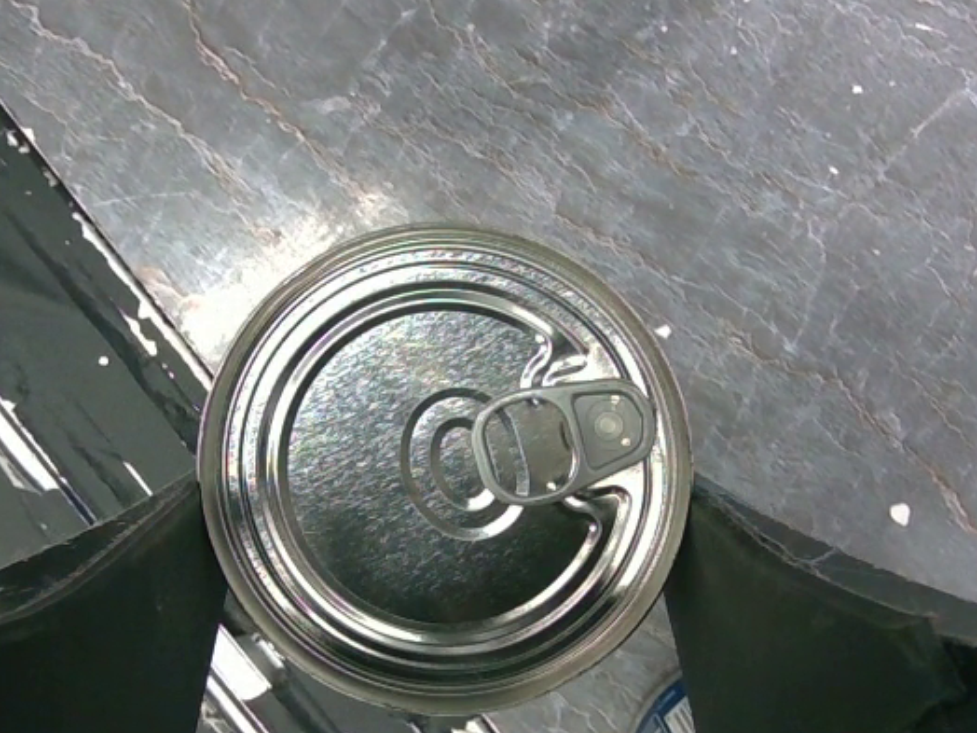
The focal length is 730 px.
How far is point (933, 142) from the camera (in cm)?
22.7
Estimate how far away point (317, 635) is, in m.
0.123
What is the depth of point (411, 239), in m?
0.128
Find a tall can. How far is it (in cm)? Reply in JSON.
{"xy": [446, 472], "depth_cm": 12.6}
